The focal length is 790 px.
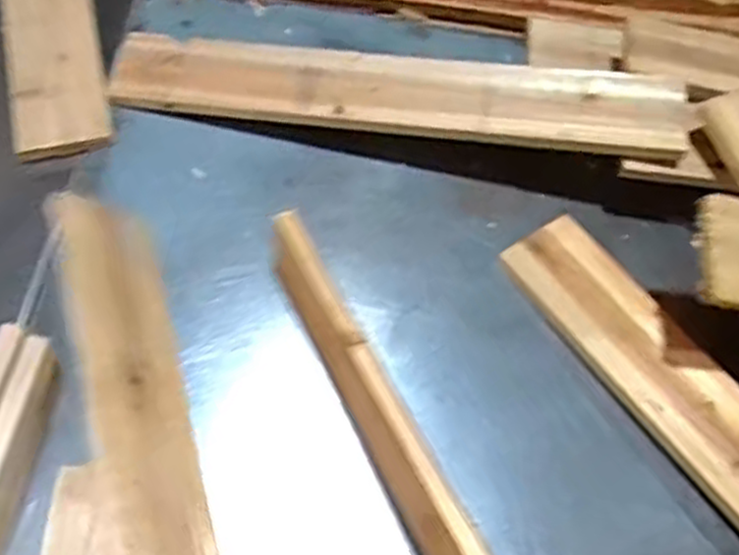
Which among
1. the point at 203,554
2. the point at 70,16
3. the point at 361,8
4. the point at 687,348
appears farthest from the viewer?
the point at 361,8

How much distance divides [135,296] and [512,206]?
339 mm

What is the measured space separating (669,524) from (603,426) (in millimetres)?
85

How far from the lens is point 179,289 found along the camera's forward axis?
0.629 meters

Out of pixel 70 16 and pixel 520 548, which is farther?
pixel 70 16

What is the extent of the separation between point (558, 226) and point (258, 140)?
274mm

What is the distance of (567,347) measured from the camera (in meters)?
0.656

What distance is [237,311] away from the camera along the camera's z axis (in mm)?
632

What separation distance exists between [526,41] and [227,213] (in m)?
0.363

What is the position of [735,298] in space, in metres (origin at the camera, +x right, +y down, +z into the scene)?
(0.252, 0.015, 0.543)

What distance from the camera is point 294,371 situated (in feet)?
2.022

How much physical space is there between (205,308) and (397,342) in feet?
0.512

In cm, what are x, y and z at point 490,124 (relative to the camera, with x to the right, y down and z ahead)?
(10.3, -13.0, 66.9)

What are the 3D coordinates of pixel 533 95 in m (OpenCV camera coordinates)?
(0.140, -0.155, 0.672)

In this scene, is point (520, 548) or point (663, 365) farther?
point (663, 365)

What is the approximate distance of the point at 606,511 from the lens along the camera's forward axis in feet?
1.913

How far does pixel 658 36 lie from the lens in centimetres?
72.6

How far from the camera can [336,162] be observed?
700mm

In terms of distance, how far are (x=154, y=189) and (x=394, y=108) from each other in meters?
0.217

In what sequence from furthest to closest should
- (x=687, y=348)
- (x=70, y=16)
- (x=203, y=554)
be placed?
(x=70, y=16) > (x=687, y=348) > (x=203, y=554)

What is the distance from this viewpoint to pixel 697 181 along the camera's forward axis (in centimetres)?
65.6

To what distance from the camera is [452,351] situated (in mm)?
638

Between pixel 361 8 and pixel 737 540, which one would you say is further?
pixel 361 8
